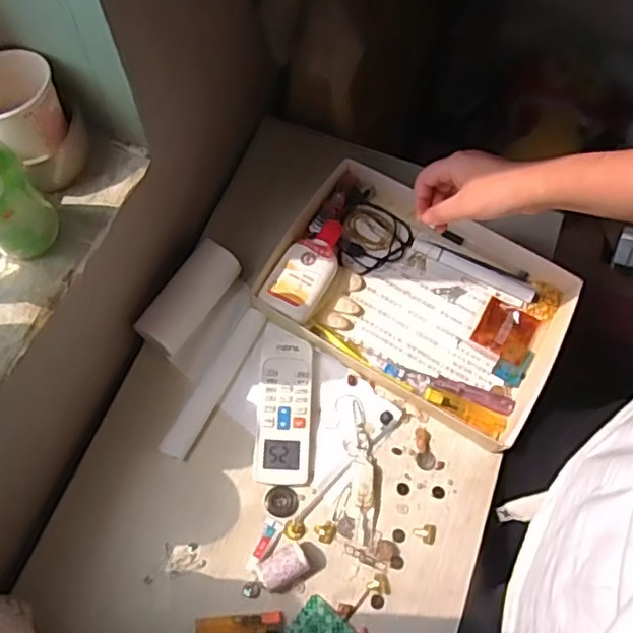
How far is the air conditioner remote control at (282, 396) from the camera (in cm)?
66.4
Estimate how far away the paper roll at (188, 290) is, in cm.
69.3
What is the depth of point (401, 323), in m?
0.679
